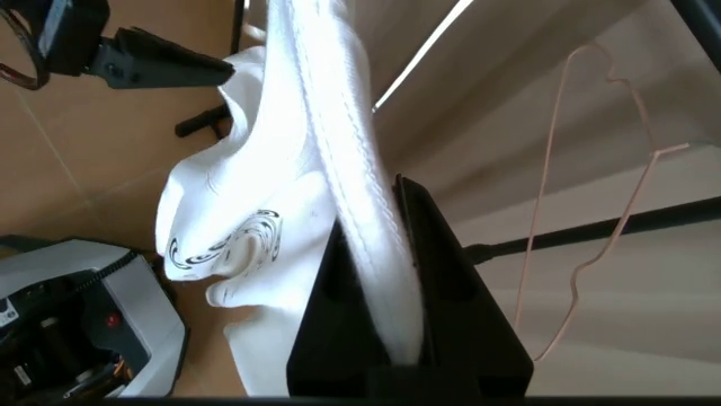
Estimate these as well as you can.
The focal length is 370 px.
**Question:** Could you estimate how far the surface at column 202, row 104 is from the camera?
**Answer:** 136.4 cm

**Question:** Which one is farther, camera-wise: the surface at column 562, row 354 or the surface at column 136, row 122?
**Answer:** the surface at column 136, row 122

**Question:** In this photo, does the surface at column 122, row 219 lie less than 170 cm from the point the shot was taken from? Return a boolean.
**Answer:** true

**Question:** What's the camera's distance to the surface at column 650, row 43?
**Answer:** 50.7 cm

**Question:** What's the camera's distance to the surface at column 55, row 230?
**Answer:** 109.5 cm

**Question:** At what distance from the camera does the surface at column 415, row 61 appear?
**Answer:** 86.1 cm

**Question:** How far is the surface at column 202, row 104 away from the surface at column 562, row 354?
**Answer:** 143.6 cm

